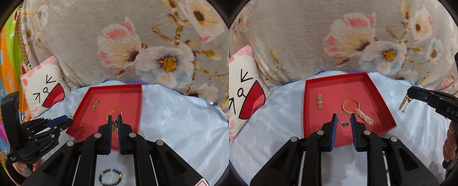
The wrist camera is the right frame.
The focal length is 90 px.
Give me the range from the camera to the red tray @ column 380, row 100. Report lengths in centimetres. Just the number.
26.8
Give me the range from the camera to the point at column 326, row 36. Report lengths in centimetres. Just the number.
24.5
Give me the range from the camera to the point at column 320, row 82. Report lengths in centimetres. Just the number.
33.2
Give me the range from the camera to the point at column 320, row 45. Report lengths in centimetres. Just the number.
27.0
Give me the range from the camera to the point at column 273, row 103. Report lengths in centimetres. Just the number.
26.6
